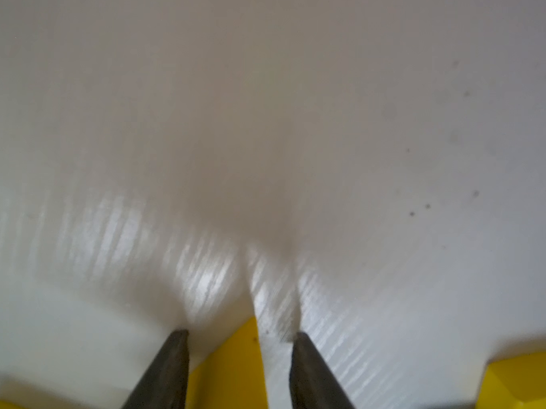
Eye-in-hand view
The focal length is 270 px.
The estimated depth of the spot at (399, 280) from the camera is 97 mm.
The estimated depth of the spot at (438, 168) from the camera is 80 mm.
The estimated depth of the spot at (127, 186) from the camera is 66 mm.
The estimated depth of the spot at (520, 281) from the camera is 107 mm.
